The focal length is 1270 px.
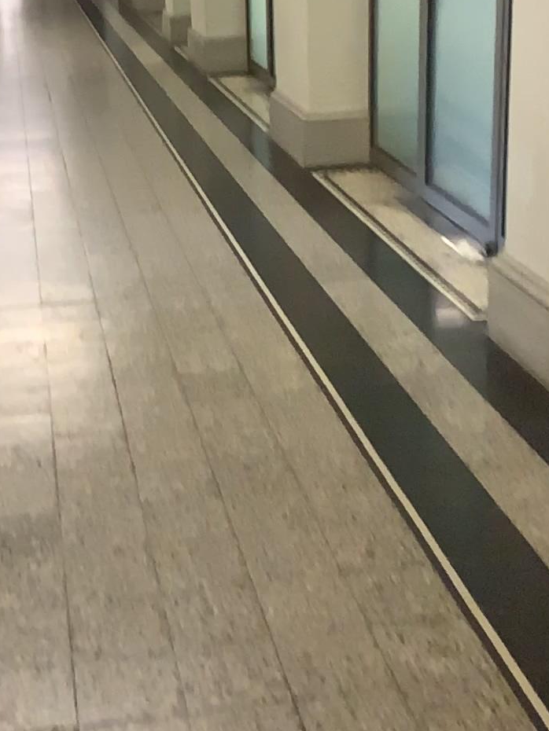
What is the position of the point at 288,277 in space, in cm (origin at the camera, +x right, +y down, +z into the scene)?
(5, -34, 481)

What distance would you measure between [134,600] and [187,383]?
1.21 metres

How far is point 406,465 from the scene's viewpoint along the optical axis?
3353 mm

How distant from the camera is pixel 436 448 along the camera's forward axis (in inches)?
136

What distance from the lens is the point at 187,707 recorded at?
242 centimetres

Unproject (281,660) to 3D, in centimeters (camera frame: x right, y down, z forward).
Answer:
(1, 57, 255)

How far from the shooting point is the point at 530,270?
12.8ft

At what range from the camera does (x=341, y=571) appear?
2858mm

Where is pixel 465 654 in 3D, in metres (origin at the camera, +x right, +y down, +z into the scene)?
(0.37, 0.56, 2.57)

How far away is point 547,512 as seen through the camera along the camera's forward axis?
122 inches

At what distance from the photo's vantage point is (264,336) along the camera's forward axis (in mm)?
4240

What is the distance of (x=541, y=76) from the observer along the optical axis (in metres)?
3.57

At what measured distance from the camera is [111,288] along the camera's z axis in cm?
466
